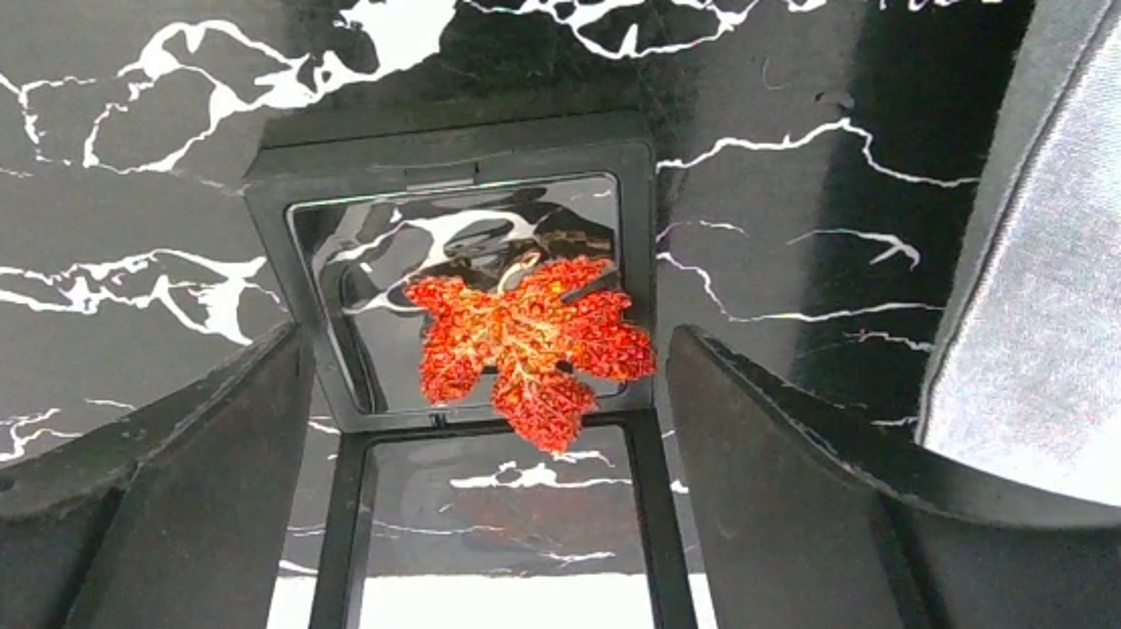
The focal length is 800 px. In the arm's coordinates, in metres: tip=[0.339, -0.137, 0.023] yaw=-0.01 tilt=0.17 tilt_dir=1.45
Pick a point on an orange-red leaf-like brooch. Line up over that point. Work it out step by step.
Orange-red leaf-like brooch: pixel (521, 330)
Going straight down, the gripper lands at: (486, 332)
Gap right in the picture ≈ 0.006 m
Gap up in the picture ≈ 0.002 m
Picture right, in the arm's axes = (cos(yaw), sin(yaw)) = (cos(-0.01), sin(-0.01)) = (1.000, -0.010)
Picture up, in the arm's axes = (-sin(yaw), cos(yaw)) = (0.010, 1.000)
Move = gap right × picture right + gap up × picture up = 0.006 × (1.000, -0.010) + 0.002 × (0.010, 1.000) = (0.006, 0.002) m
New position = tip + move = (0.339, -0.137) + (0.006, 0.002) = (0.345, -0.135) m
Length of the move = √(0.006² + 0.002²) = 0.006 m
Lined up already (within 0.02 m)? 0.006 < 0.02, so yes
